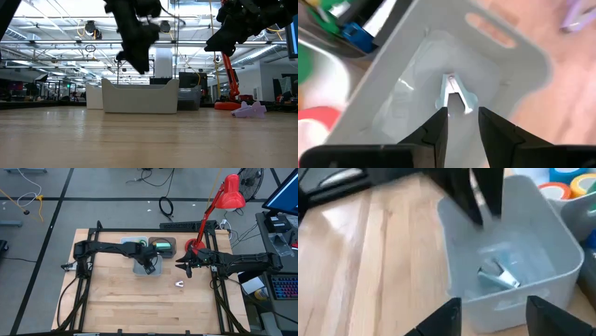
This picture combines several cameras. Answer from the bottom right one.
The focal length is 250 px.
Question: Check whether the distance from the camera to the spot at (310,259) exceeds 120 cm. Write 1 for yes and 0 for no.
Answer: 0

Question: In this picture, how far from the camera is the tape rolls located at (584,180)? No need to be exact.
Answer: About 38 cm from the camera.

Question: Looking at this photo, would you say the spot at (540,200) is nearer to the camera than the spot at (497,227)? Write 1 for yes and 0 for no.
Answer: 1

Question: Is it the case that the spot at (342,189) lies farther from the camera than the spot at (474,334)? Write 1 for yes and 0 for no.
Answer: 1

Question: Give me the range from the camera to the spot at (473,253). No need to be exact.
Answer: Close to 38 cm.

Question: Determine the distance from the spot at (310,259) to the tape rolls located at (584,180). No need to be exact.
Answer: Straight line: 51 cm.

Question: In this picture, how far from the camera is the spot at (389,187)? No need to be exact.
Answer: It's roughly 64 cm from the lens.

